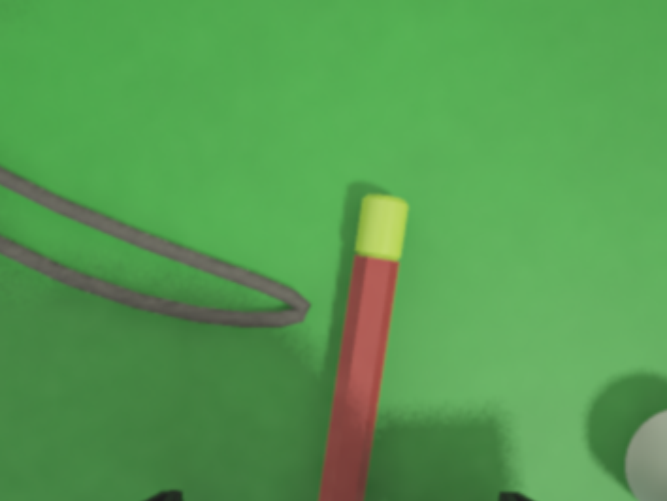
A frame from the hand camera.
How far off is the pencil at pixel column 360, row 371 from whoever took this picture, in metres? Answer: 0.138
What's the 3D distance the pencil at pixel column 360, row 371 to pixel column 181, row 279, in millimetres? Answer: 47
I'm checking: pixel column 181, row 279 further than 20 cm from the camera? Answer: nope
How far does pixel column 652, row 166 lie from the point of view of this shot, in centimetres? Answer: 15.1
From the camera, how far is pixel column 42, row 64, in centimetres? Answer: 14.7
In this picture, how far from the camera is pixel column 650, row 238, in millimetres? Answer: 151
